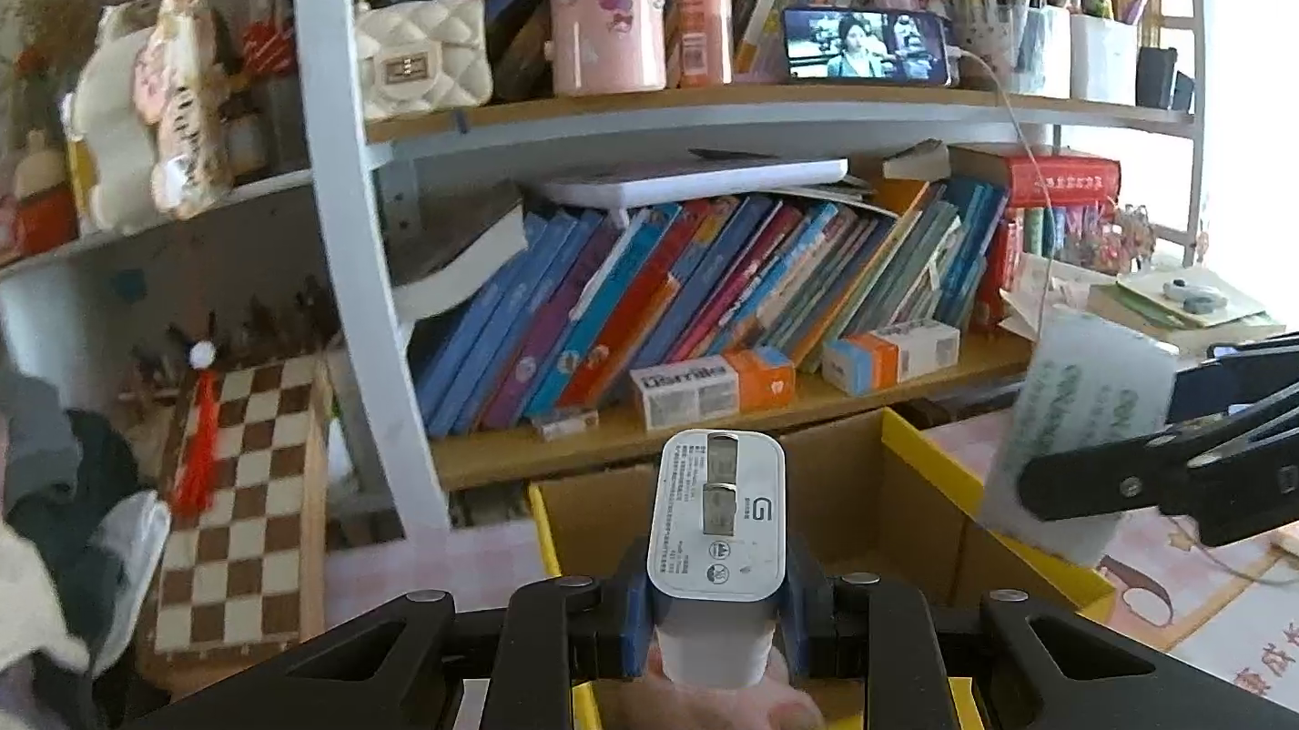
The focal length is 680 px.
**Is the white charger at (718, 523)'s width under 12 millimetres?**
no

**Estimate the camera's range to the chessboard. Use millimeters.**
354 millimetres

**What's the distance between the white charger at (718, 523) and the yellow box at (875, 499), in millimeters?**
356 millimetres

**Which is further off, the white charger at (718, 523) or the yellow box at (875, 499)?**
the yellow box

